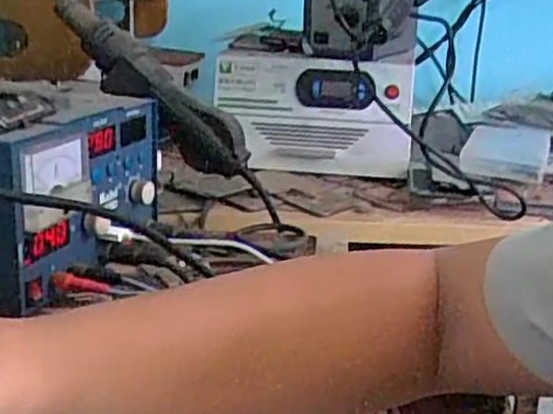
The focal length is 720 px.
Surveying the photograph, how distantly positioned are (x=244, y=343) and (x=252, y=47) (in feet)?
2.005

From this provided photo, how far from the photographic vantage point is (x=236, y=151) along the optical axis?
0.633 metres

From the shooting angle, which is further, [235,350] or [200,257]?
[200,257]

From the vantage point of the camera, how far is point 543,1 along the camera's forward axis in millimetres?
1101

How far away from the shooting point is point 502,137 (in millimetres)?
926

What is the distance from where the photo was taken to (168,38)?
1242 mm

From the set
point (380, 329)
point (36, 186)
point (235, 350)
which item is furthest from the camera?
point (36, 186)

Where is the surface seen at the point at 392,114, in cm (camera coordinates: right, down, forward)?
(13.9, -11.1, 86.3)

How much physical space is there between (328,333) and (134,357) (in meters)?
0.103

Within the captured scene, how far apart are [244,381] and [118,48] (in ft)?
1.250

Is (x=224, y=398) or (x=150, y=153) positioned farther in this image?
(x=150, y=153)

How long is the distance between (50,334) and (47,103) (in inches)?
10.34

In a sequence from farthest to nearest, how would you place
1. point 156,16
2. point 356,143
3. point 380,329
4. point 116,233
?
point 156,16, point 356,143, point 116,233, point 380,329

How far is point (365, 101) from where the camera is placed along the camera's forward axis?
0.857 metres

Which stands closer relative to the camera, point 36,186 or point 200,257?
point 36,186

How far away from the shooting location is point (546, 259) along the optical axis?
1.151 feet

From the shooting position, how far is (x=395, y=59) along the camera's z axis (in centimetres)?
84.5

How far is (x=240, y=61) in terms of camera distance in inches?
34.27

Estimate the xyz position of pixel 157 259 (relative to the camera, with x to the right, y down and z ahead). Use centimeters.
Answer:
(-9.4, 4.1, 58.0)

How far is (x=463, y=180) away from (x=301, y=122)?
0.210 metres

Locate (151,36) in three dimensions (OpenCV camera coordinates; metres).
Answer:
(-0.199, -0.272, 1.143)

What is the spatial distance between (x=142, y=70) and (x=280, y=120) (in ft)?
0.874

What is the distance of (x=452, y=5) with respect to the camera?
1.134m
